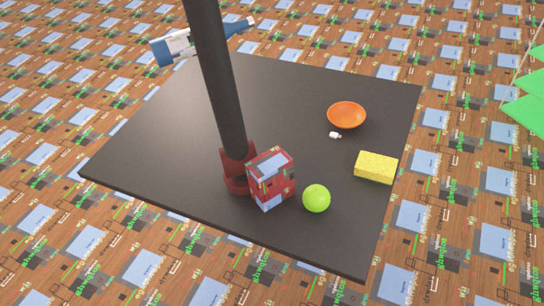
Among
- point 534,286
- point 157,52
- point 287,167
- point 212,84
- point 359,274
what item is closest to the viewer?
point 212,84

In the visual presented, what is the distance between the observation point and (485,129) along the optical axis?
2.112m

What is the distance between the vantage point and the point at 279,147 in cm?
92.3

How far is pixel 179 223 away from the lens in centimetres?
187.3

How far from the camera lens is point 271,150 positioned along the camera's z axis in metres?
0.920

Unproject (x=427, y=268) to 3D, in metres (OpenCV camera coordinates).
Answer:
(0.687, 0.512, 1.603)

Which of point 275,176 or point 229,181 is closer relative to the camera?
point 275,176

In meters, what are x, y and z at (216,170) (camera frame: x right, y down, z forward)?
(-0.166, 0.053, 1.081)

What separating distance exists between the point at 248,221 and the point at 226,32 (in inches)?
20.93

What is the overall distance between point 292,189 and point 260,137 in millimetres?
247

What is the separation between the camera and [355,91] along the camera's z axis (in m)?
1.261

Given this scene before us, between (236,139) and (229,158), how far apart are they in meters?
0.072

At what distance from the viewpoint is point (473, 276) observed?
1562mm

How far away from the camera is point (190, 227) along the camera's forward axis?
6.070 ft

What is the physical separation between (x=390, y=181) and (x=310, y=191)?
227 mm

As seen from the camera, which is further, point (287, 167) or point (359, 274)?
point (287, 167)

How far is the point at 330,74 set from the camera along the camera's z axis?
133.9cm
